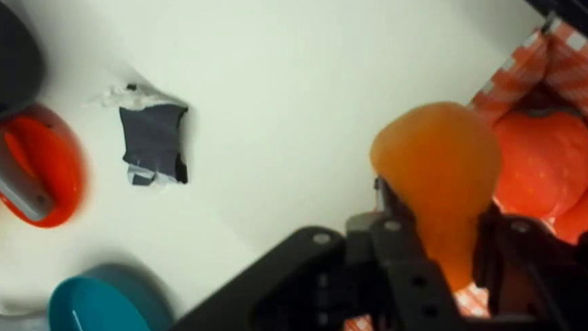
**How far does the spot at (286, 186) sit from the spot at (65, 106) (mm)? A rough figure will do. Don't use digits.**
One hundred ninety-four millimetres.

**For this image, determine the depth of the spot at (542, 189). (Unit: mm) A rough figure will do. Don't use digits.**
Two hundred seventeen millimetres.

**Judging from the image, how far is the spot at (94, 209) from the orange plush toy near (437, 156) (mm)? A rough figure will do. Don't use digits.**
Three hundred thirty-nine millimetres.

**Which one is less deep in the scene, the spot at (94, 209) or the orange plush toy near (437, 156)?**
The orange plush toy near (437, 156).

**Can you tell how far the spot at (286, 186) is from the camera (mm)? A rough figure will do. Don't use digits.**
Three hundred forty millimetres.

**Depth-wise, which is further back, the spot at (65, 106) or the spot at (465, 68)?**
The spot at (65, 106).

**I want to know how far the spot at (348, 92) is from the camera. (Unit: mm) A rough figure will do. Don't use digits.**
Three hundred six millimetres.

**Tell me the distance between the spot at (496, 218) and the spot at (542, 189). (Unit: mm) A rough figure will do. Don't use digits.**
One hundred three millimetres.

